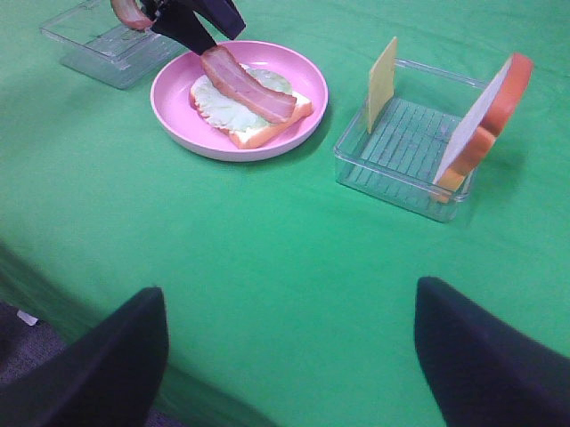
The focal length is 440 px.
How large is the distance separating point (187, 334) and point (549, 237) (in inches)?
13.74

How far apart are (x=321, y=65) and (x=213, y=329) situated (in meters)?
0.40

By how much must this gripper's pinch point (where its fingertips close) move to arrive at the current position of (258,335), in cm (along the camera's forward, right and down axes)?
(23.9, -2.1, 8.1)

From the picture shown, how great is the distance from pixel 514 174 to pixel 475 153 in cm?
12.0

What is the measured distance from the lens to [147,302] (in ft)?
0.34

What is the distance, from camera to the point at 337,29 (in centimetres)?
67.5

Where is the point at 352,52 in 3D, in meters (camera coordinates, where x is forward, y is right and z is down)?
(0.636, 0.096, -0.207)

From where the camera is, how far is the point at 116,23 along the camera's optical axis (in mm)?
663

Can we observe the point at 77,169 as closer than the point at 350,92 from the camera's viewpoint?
Yes

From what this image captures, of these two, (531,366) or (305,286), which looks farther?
(305,286)

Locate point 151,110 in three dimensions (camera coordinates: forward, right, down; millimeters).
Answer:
(536, -160, -104)

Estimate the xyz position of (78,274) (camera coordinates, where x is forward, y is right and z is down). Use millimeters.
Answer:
(398, -183, 69)

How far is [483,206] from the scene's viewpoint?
1.496 ft

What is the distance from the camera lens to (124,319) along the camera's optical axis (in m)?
0.10

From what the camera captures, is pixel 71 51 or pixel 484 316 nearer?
pixel 484 316

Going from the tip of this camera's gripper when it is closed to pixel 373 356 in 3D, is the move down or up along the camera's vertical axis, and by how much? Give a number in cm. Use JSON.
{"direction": "down", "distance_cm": 9.4}

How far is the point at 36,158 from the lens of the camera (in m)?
0.48

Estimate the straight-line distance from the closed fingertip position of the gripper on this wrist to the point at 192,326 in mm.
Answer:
265

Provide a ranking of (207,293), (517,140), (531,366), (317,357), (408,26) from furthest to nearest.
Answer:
(408,26), (517,140), (207,293), (317,357), (531,366)

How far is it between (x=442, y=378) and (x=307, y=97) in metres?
0.47

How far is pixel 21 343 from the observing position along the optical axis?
106.0cm

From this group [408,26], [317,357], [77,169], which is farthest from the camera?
[408,26]

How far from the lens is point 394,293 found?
1.271 ft

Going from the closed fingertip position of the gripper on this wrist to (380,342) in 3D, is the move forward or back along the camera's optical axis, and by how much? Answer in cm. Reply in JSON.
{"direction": "forward", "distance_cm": 23.8}

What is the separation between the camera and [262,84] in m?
0.53

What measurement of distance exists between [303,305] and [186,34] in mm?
329

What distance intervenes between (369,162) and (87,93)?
1.175 feet
